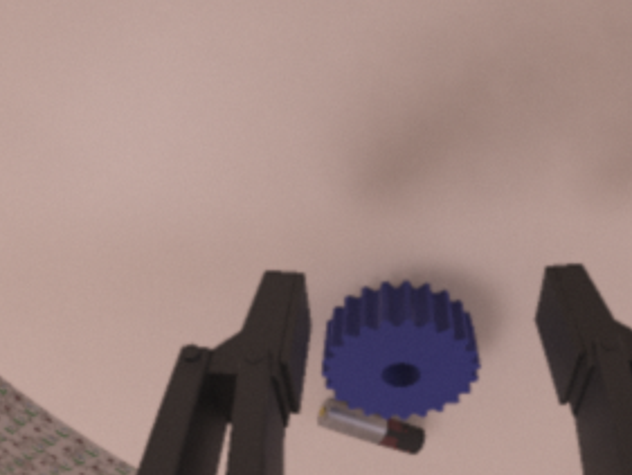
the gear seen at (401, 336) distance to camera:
0.186 m.
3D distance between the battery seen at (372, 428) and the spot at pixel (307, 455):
0.059 m.
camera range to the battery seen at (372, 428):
0.236 m.
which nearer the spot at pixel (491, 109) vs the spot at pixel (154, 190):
The spot at pixel (491, 109).
